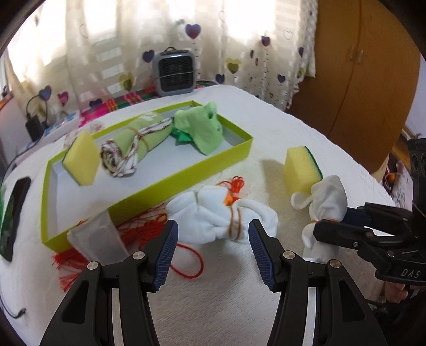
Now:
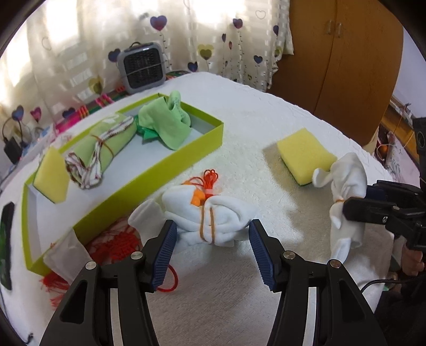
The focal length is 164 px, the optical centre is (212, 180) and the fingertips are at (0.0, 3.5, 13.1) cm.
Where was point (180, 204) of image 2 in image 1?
[213, 202]
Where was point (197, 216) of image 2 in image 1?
[228, 214]
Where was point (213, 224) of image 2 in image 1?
[240, 223]
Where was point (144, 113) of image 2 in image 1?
[182, 118]
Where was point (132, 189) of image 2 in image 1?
[169, 184]
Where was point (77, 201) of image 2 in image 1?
[105, 187]
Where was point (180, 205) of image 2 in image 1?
[213, 203]
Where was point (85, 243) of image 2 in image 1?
[115, 226]
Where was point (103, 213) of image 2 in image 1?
[136, 201]
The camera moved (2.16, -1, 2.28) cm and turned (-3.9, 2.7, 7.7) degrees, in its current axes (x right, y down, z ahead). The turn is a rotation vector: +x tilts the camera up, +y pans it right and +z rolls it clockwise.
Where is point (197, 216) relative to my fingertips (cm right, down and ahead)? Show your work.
Same point in image 1: (228, 214)
Lens distortion: small
With the camera's turn undone = (228, 214) rotated by (3.9, -2.7, -7.7) degrees = (224, 201)
Shift in x = 224 − 197 = 27 px
Pixels from centre = 224 − 212 = 12 px
Depth = (focal length × move right − pixels from centre × move ahead) ÷ shift = (164 × 2.16 − 12 × 2.28) ÷ 27 = (354.24 − 27.36) ÷ 27 = 326.88 ÷ 27 = 12.1 cm
Right of the camera = (x − centre x) × depth ÷ focal length = (197 − 212) × 12.1 ÷ 164 = -1.1 cm
Down from the camera = (y − centre y) × depth ÷ focal length = (216 − 180) × 12.1 ÷ 164 = 2.7 cm
Offset = (right, down, depth) − fingertips = (-1.1, 2.7, 12.1) − (0.0, 3.5, 13.1) = (-1.1, -0.8, -1.0) cm
Between the fingers? maybe
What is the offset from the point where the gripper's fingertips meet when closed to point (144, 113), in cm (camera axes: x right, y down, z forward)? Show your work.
Same point in image 1: (182, 118)
Lens distortion: too large to triangulate
Depth by eye ≈ 17.9 cm
Right of the camera ≈ -8.4 cm
Down from the camera ≈ -8.3 cm
Offset = (right, down, depth) − fingertips = (-8.4, -8.3, 17.9) − (0.0, 3.5, 13.1) = (-8.4, -11.8, 4.8) cm
Between the fingers? no
